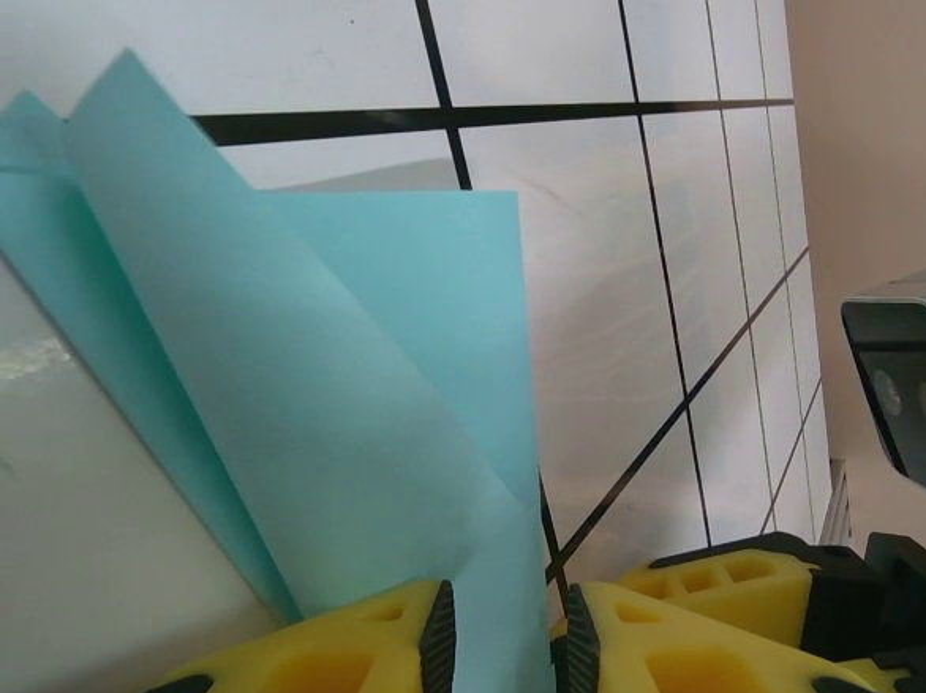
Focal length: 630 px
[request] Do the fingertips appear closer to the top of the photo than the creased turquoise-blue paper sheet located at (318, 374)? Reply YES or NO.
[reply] NO
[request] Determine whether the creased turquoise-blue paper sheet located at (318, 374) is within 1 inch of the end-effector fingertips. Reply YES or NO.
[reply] NO
